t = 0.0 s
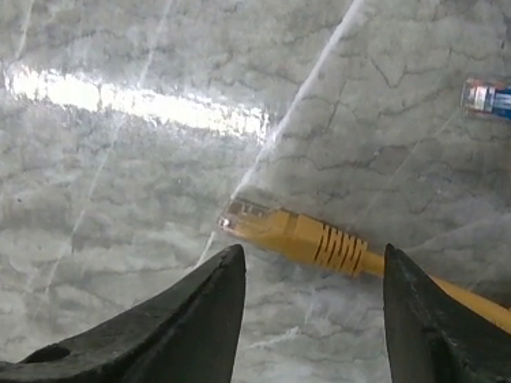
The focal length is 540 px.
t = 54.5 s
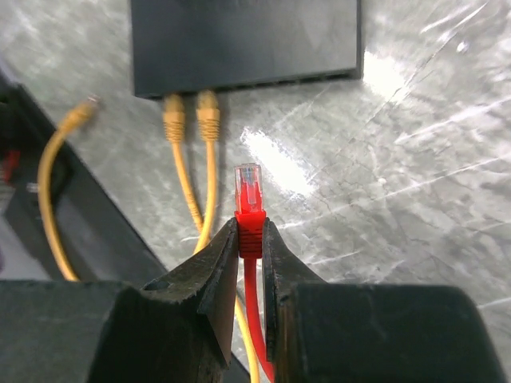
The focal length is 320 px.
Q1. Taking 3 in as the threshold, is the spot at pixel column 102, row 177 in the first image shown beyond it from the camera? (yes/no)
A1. yes

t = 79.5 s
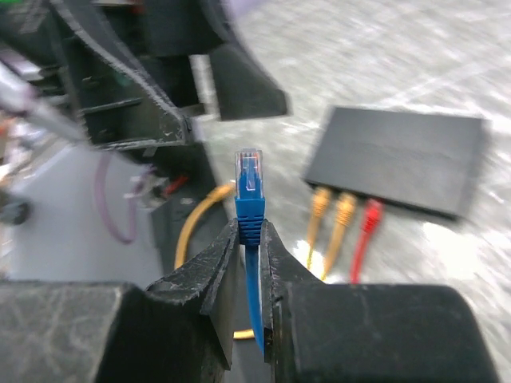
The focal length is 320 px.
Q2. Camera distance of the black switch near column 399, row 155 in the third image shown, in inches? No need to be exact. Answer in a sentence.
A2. The camera's distance to the black switch near column 399, row 155 in the third image shown comes out to 12 in.

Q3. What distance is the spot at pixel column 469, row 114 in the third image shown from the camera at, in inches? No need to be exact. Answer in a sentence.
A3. From where the picture was taken, the spot at pixel column 469, row 114 in the third image shown is about 13 in away.

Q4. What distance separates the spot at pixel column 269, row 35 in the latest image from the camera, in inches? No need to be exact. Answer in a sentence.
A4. The depth at the spot at pixel column 269, row 35 in the latest image is 21 in.

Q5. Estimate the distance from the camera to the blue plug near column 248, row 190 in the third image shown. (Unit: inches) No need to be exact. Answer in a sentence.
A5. The blue plug near column 248, row 190 in the third image shown sits 6 in from the camera.

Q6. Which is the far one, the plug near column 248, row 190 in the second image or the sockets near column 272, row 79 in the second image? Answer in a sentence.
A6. Given the plug near column 248, row 190 in the second image and the sockets near column 272, row 79 in the second image, the farther one from the lens is the sockets.

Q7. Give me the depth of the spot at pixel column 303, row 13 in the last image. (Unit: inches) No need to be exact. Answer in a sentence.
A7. The range from the camera to the spot at pixel column 303, row 13 in the last image is 20 in.

